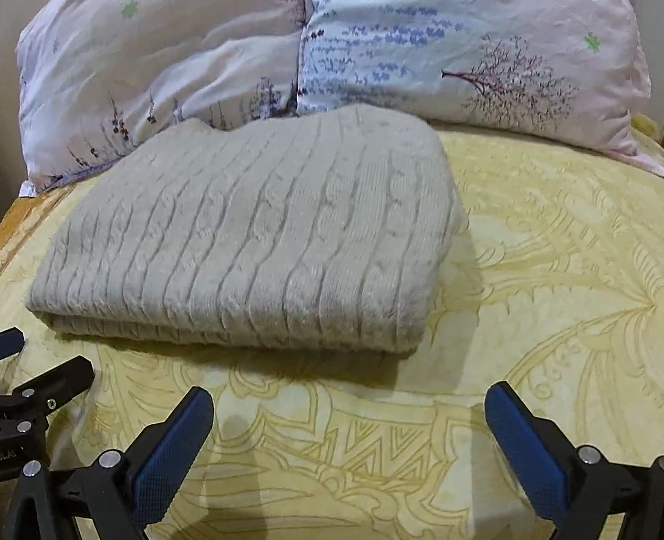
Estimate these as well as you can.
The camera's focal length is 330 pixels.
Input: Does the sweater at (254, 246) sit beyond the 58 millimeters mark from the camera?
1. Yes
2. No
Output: 1
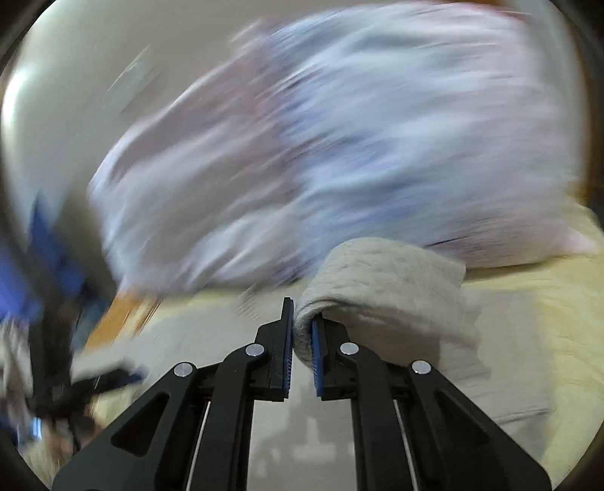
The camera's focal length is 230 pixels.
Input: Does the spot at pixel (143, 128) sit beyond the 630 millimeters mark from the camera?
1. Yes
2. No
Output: 2
